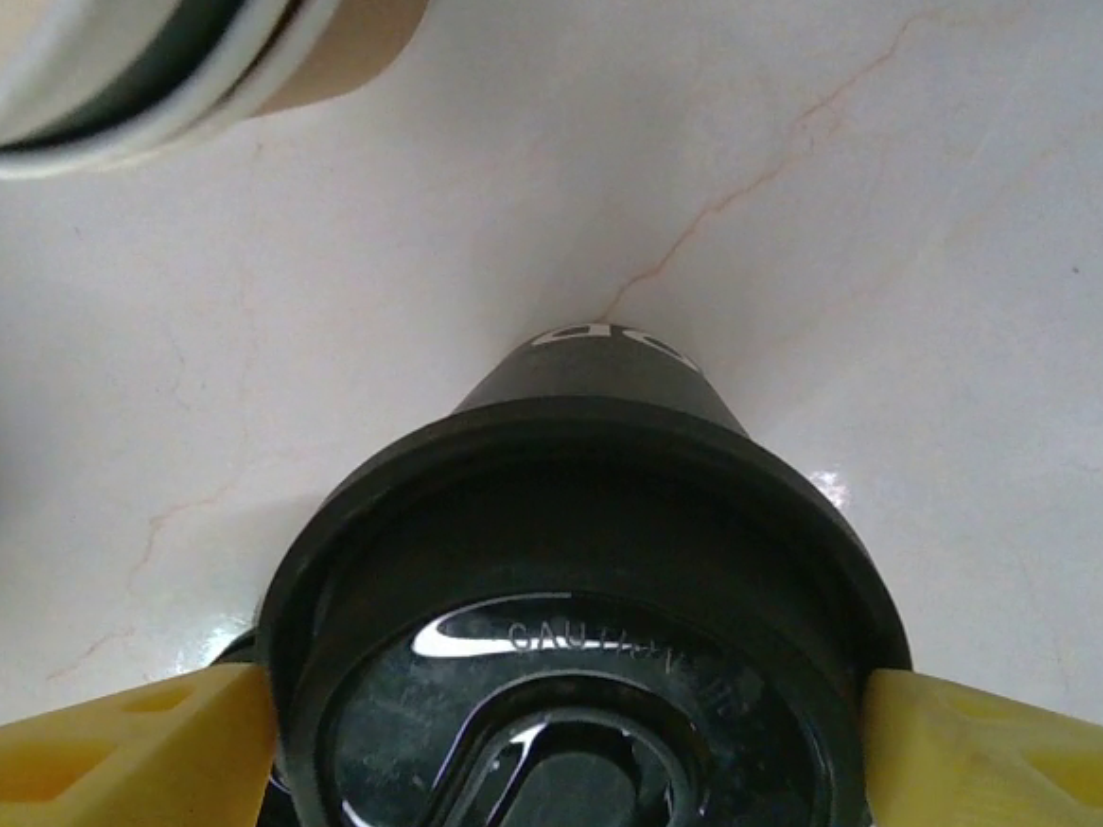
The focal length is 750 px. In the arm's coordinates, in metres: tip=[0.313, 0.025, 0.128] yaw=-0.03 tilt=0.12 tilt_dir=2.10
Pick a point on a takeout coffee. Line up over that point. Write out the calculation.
Takeout coffee: pixel (579, 553)
Where the gripper would land: (567, 704)
Error right in the image: about 0.002 m
Error up in the image: about 0.028 m
Image right, in the arm's axes = (cos(yaw), sin(yaw)) = (cos(-0.03), sin(-0.03)) = (1.000, -0.030)
Image up, in the arm's axes = (-sin(yaw), cos(yaw)) = (0.030, 1.000)
Move = error right * image right + error up * image up = 0.002 * (1.000, -0.030) + 0.028 * (0.030, 1.000) = (0.003, 0.028) m
New position = tip + move = (0.313, 0.025) + (0.003, 0.028) = (0.316, 0.053) m
Distance to move = sqrt(0.003^2 + 0.028^2) = 0.028 m
Lined up before moving (within 0.02 m)? 0.028 >= 0.02, so no
